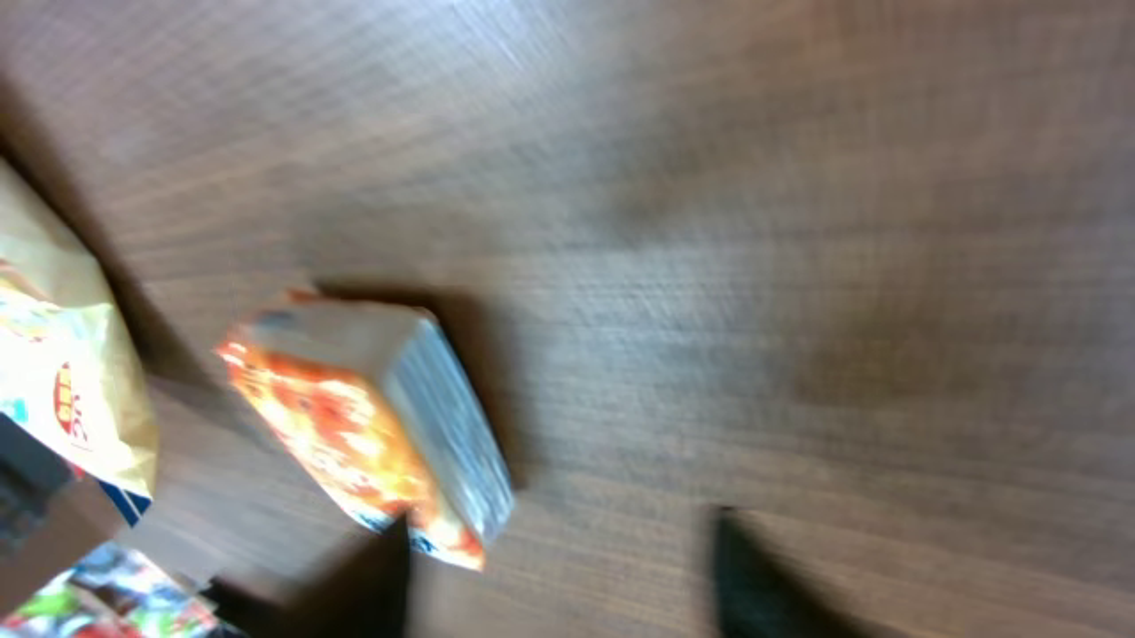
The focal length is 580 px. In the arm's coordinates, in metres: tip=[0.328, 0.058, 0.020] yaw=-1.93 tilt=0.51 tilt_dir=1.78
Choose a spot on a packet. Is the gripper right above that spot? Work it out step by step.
Packet: at (344, 371)
Where the gripper would land: (632, 392)
Error right in the picture: about -0.050 m
Error up in the picture: about 0.008 m
Picture right, in the arm's axes = (cos(yaw), sin(yaw)) = (cos(-1.93), sin(-1.93)) = (-0.352, -0.936)
Picture up, in the arm's axes = (-sin(yaw), cos(yaw)) = (0.936, -0.352)
Move = error right * picture right + error up * picture up = -0.050 * (-0.352, -0.936) + 0.008 * (0.936, -0.352) = (0.025, 0.044) m
New position = tip + move = (0.328, 0.058) + (0.025, 0.044) = (0.353, 0.102) m
Length of the move = sqrt(0.025^2 + 0.044^2) = 0.051 m
Lined up (within 0.02 m)? 0.051 >= 0.02, so no
